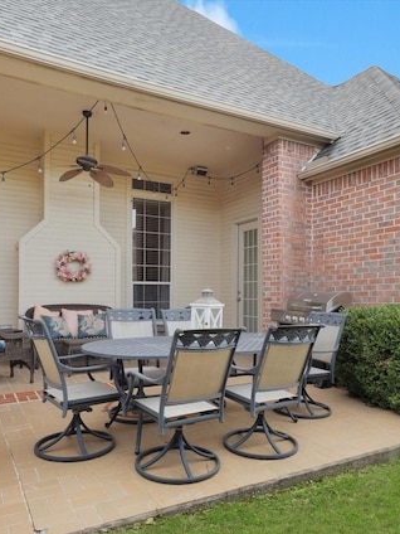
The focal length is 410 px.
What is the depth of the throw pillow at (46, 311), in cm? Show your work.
Edges: (33, 311), (59, 312)
Real size ≈ 40.0 cm
Size in the image = √((59 - 33)² + (312 - 311)²) = 26 px
Distance = focal length × real size / size in the image = 410 × 40.0 / 26 = 630.8 cm
